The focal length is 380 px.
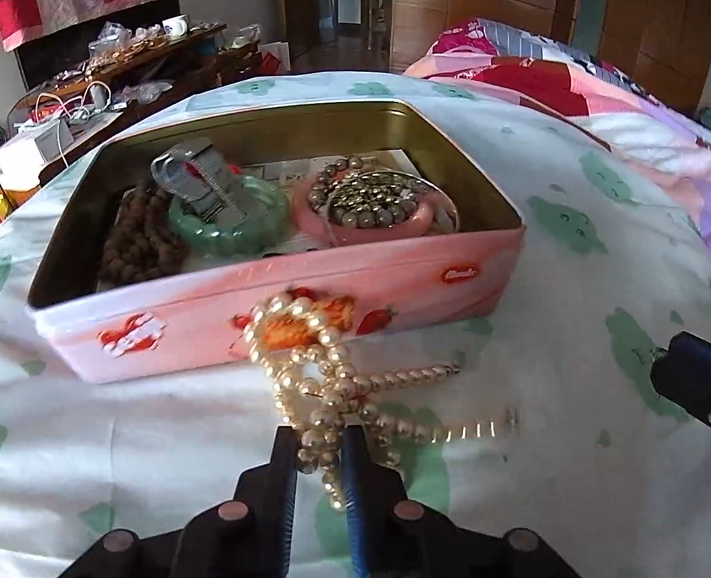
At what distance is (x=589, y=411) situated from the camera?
0.133 meters

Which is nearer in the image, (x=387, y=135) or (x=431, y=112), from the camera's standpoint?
(x=387, y=135)

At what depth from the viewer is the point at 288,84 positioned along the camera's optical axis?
356mm

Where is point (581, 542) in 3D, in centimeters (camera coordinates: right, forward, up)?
(8.6, 9.5, -8.6)

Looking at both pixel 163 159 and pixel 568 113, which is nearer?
pixel 163 159

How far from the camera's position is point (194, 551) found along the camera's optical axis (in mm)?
54

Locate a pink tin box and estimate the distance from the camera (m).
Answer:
(288, 311), 0.127 m

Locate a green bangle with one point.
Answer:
[251, 225]

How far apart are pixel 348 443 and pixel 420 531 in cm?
4.1

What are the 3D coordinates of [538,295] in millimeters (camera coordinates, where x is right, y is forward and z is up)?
(93, 176, -1)

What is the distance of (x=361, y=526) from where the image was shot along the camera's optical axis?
2.75 inches

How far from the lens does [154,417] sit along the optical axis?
0.388 feet

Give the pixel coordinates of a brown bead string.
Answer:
(134, 237)

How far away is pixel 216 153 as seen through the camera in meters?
0.171

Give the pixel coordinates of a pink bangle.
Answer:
(376, 233)

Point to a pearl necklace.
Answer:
[331, 384]

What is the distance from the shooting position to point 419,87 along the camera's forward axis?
37.1cm

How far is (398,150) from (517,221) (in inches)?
5.38

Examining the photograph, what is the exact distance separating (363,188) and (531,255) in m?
0.099

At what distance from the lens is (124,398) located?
0.122m

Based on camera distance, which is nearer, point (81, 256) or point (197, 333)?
point (197, 333)

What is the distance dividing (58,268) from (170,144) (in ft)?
0.385

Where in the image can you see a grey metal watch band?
[202,182]
